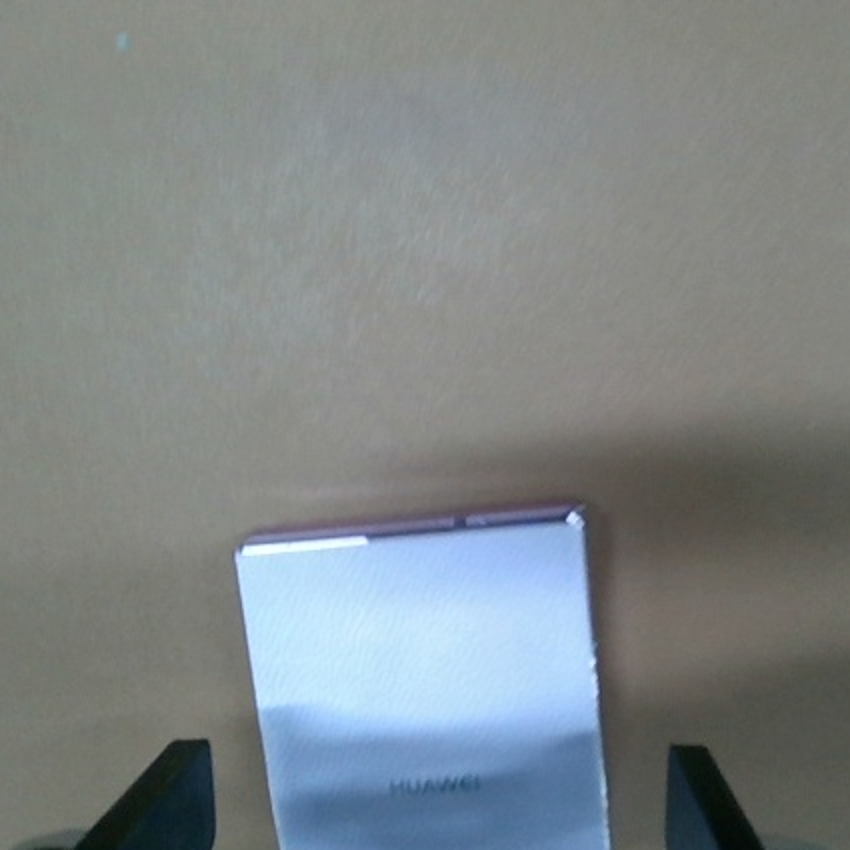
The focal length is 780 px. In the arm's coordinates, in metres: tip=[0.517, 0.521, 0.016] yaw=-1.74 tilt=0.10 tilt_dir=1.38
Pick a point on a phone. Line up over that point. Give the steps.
Phone: at (425, 701)
Going straight down, the gripper lands at: (450, 758)
Error right in the image ≈ -0.005 m
Error up in the image ≈ 0.013 m
Image right, in the arm's axes = (cos(yaw), sin(yaw)) = (cos(-1.74), sin(-1.74)) = (-0.168, -0.986)
Image up, in the arm's axes = (-sin(yaw), cos(yaw)) = (0.986, -0.168)
Move = error right × image right + error up × image up = -0.005 × (-0.168, -0.986) + 0.013 × (0.986, -0.168) = (0.014, 0.003) m
Goal = tip + move = (0.517, 0.521) + (0.014, 0.003) = (0.531, 0.524) m
Length of the move = √(0.014² + 0.003²) = 0.014 m
Already lined up (within 0.02 m)? 0.014 < 0.02, so yes
